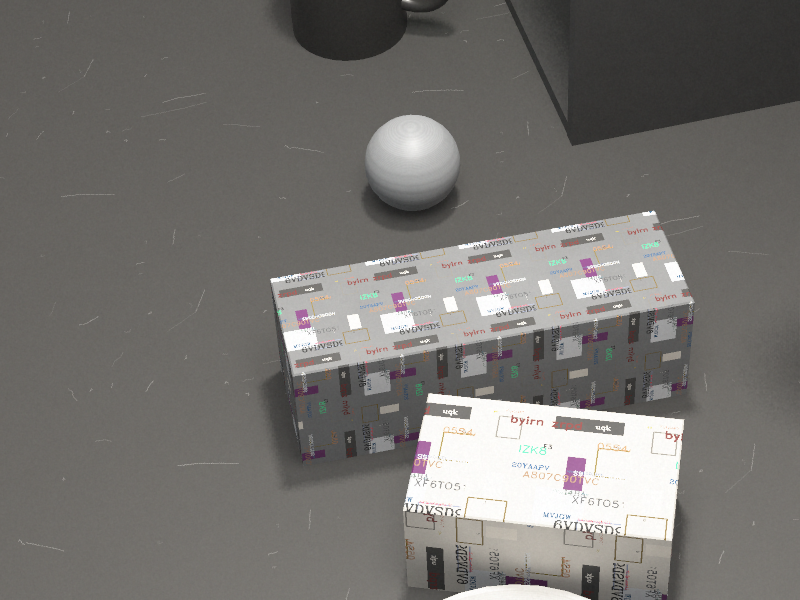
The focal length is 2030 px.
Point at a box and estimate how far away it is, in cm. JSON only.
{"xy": [542, 499], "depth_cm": 97.8}
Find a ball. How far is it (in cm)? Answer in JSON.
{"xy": [412, 162], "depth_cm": 117.3}
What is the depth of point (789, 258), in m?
1.173
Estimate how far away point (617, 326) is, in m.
1.053
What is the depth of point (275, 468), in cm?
108.0
